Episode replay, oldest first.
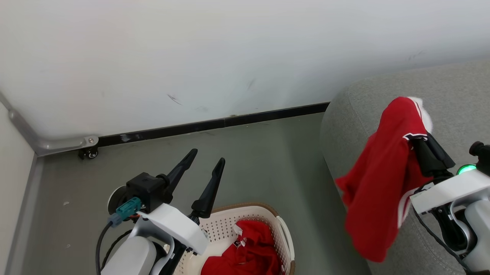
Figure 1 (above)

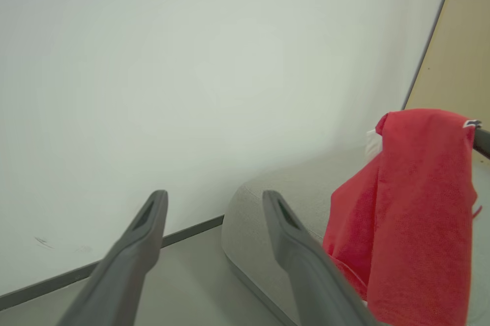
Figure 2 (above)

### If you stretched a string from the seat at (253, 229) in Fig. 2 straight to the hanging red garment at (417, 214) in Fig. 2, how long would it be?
Approximately 40 centimetres.

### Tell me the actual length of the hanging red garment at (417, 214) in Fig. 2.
Approximately 25 centimetres.

